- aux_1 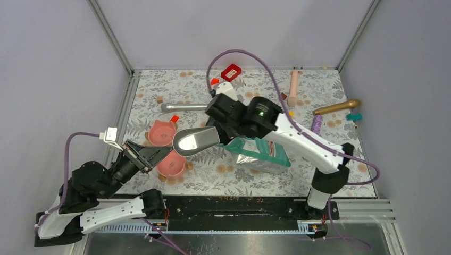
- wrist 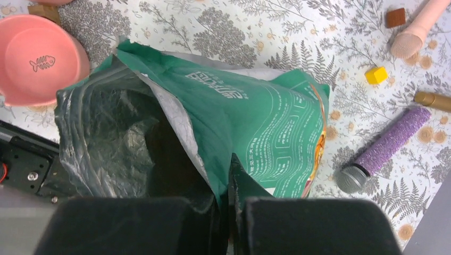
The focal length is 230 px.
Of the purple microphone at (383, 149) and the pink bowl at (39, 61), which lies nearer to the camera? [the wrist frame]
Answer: The pink bowl
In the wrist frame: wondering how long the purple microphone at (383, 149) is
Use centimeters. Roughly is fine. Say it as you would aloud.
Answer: Twenty-five centimetres
